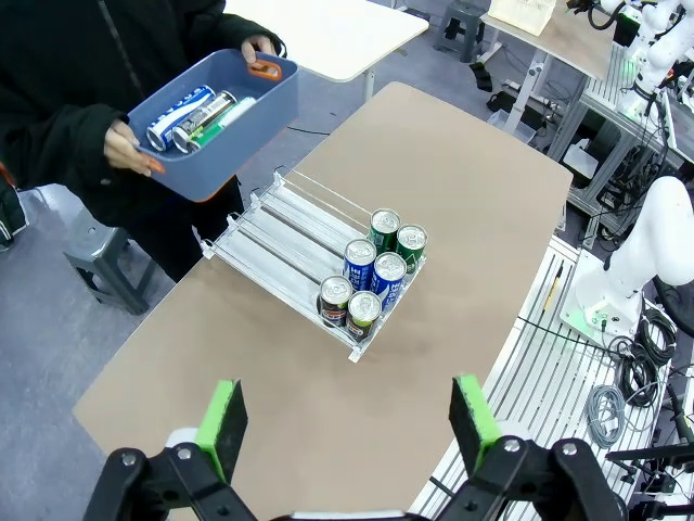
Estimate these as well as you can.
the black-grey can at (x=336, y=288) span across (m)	0.044
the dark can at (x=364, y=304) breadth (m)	0.045
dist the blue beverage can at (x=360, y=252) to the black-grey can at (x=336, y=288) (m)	0.069
